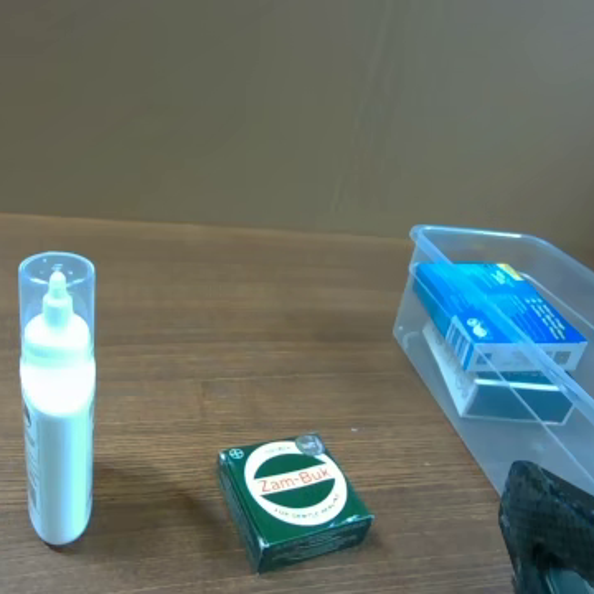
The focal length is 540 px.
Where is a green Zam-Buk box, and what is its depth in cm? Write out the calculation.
Position in the image: (302, 518)
Endpoints: (279, 441), (312, 557)
Size in pixels = √((312 − 279)² + (557 − 441)²) = 121 px
Real size ≈ 6.2 cm
Depth = focal length × real size / size in pixels = 540 × 6.2 / 121 = 27.7 cm
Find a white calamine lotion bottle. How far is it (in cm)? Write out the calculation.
Position in the image: (56, 274)
Endpoints: (23, 399), (93, 399)
Size in pixels = 93 − 23 = 70 px
Real size ≈ 2.7 cm
Depth = focal length × real size / size in pixels = 540 × 2.7 / 70 = 20.8 cm
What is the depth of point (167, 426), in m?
0.342
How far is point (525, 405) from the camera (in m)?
0.324
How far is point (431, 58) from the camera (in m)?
0.577
